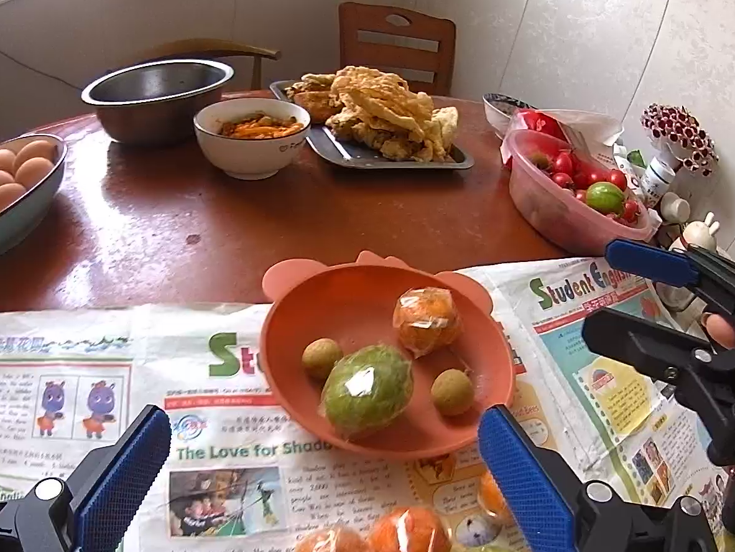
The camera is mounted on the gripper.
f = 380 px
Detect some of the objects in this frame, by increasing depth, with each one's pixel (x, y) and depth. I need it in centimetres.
- wrapped green fruit: [369, 388]; 17.6 cm
- brown egg: [34, 170]; 26.3 cm
- brown egg: [44, 149]; 29.3 cm
- white ceramic bowl: [240, 159]; 32.5 cm
- metal tray: [352, 155]; 42.1 cm
- wooden chair: [354, 18]; 85.7 cm
- wooden chair: [193, 48]; 88.0 cm

